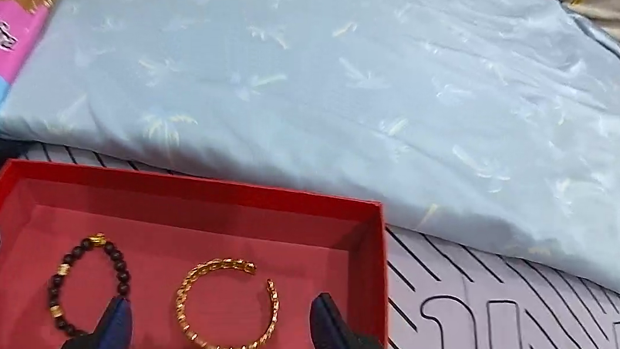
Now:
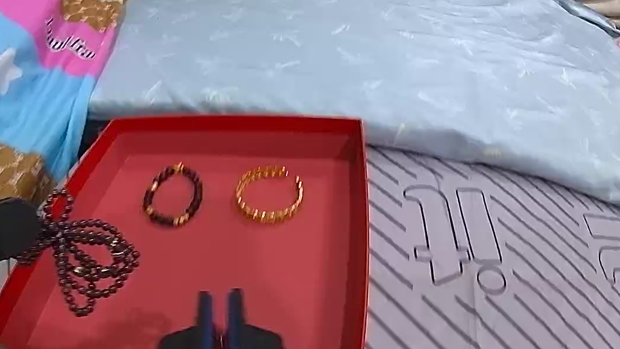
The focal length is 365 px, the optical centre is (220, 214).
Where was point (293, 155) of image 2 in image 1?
[268, 236]
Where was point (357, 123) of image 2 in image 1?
[377, 208]
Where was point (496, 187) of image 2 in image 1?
[532, 295]
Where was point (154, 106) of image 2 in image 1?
[72, 134]
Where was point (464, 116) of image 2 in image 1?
[510, 191]
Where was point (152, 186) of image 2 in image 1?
[61, 269]
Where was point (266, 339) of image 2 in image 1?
on the gripper
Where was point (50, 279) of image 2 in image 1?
out of view
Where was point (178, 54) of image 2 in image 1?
[118, 51]
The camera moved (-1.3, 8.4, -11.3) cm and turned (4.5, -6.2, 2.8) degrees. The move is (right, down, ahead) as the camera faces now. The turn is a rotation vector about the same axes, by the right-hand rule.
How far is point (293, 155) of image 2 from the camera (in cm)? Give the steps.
In image 1: (268, 236)
Lens distortion: small
Corrected for the turn = (268, 236) rotated by (-4.5, 6.2, -2.8) degrees = (311, 262)
Shift in y = 262 - 155 = 107 px
Pixels from centre = 262 - 214 = 48 px
Depth = (focal length * move down - pixels from centre * move ahead) / shift = (365 * 8.4 - 48 * (-11.3)) / 107 = (3066 - (-542.4)) / 107 = 3608.4 / 107 = 33.7 cm
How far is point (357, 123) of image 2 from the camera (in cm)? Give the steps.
In image 1: (377, 208)
Lens distortion: too large to triangulate
Depth by eye ~ 28.6 cm
